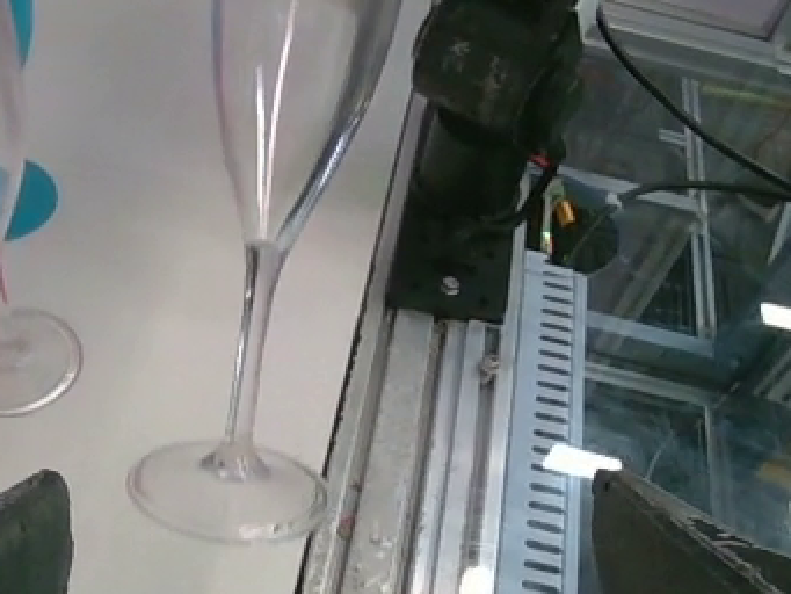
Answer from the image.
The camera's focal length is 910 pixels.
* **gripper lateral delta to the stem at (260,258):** left 0.8 in
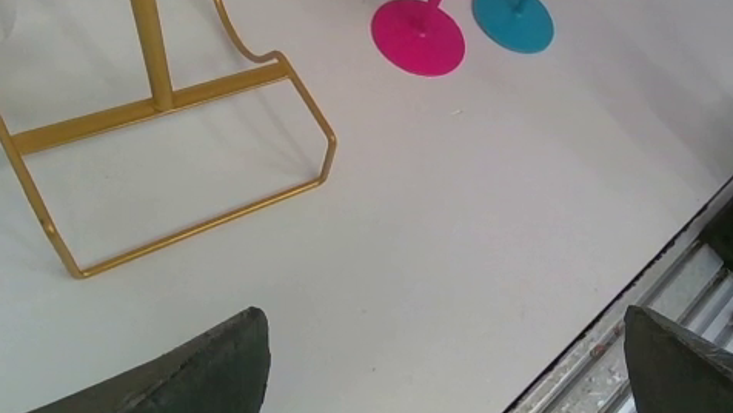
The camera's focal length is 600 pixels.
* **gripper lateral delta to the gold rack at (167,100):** left 5.8 in
